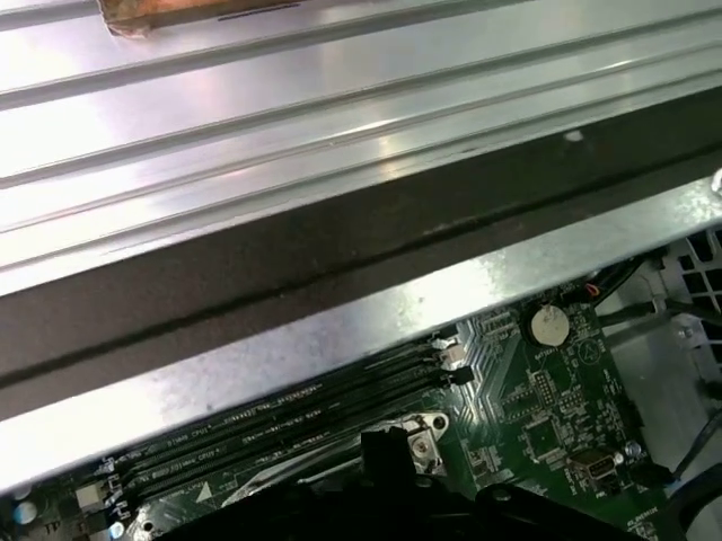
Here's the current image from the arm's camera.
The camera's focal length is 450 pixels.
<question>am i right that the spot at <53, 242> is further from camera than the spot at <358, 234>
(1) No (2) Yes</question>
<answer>2</answer>
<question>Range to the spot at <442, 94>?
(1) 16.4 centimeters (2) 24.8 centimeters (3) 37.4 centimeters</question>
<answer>2</answer>
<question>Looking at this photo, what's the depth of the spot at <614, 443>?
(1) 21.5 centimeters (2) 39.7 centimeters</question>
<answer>1</answer>
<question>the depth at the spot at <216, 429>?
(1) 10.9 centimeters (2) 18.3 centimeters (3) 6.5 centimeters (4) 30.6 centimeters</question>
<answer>2</answer>
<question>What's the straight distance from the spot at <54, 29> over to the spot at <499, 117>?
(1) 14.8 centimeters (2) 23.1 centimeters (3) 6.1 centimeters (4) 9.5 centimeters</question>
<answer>2</answer>
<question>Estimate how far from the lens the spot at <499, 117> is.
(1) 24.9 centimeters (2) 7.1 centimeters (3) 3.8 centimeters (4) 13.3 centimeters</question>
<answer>1</answer>
